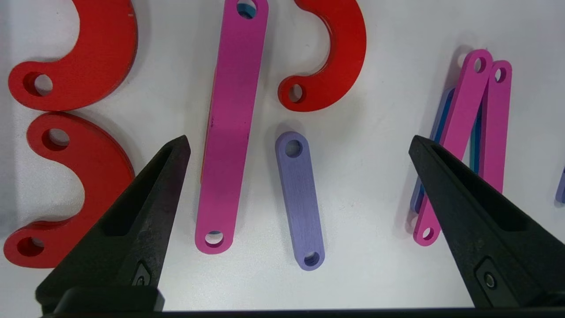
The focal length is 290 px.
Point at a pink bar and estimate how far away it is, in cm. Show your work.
Position in the image: (242, 38)
Edges: (212, 253), (245, 18)
Size in pixels = sqrt((245 - 212)**2 + (253 - 18)**2) = 237 px
Physical size ~ 11.8 cm
Distance from the camera = focal length * physical size / size in pixels = 290 * 11.8 / 237 = 14.4 cm
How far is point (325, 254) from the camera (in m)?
0.185
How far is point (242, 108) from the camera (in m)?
0.139
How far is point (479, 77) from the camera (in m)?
0.174
